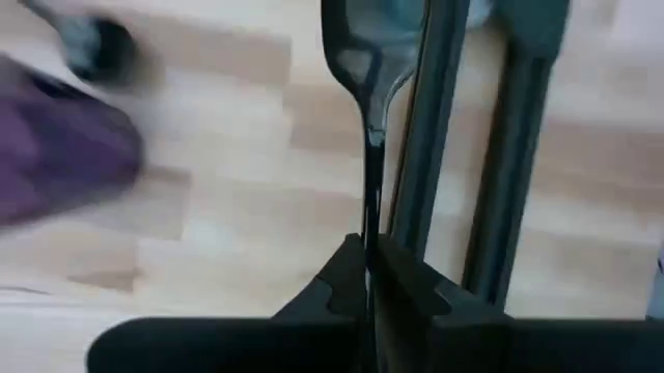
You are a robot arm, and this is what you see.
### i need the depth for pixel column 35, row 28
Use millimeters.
197

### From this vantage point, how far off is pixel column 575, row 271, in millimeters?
226

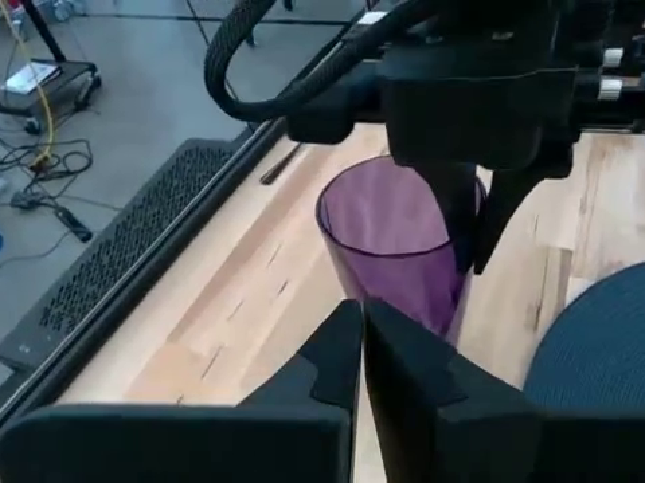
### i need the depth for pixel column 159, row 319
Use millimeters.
407

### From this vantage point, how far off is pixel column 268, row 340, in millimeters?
373

